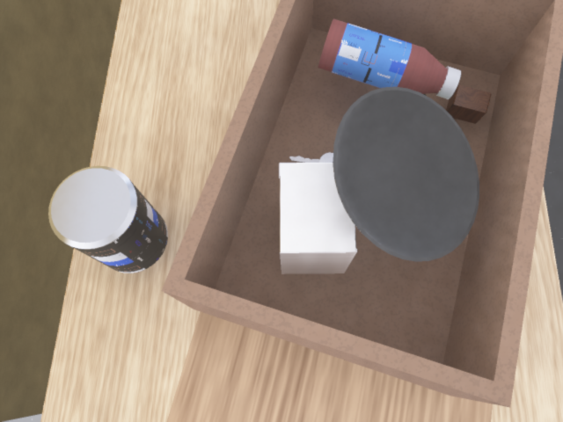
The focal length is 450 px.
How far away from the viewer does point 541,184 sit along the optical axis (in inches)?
14.12

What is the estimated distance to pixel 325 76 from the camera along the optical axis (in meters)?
0.533

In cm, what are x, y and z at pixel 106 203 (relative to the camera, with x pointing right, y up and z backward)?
(-14.5, 0.6, -37.0)

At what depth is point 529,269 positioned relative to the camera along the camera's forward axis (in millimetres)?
336

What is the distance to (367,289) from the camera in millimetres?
450

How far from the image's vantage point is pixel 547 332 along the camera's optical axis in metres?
0.436

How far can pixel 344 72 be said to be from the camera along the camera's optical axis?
1.493 feet

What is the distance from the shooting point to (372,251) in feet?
1.517

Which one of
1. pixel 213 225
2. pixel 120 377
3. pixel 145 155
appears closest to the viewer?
pixel 213 225

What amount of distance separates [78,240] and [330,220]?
0.206m

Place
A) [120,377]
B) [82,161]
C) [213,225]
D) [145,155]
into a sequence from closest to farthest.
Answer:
[213,225], [120,377], [145,155], [82,161]

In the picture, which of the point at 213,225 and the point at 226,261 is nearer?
the point at 213,225

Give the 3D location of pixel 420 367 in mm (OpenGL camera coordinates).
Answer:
(98, -111, -315)

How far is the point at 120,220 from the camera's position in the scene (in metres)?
0.365

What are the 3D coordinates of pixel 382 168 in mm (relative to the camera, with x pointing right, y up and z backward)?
(91, 38, -402)

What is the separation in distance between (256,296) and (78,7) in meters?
0.725

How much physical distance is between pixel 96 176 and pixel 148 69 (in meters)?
0.219

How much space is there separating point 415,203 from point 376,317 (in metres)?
0.120

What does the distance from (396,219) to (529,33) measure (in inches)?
10.04

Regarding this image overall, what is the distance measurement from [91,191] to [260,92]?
16.8 centimetres

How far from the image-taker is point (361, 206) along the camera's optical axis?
386 mm

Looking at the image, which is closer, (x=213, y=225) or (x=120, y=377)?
(x=213, y=225)
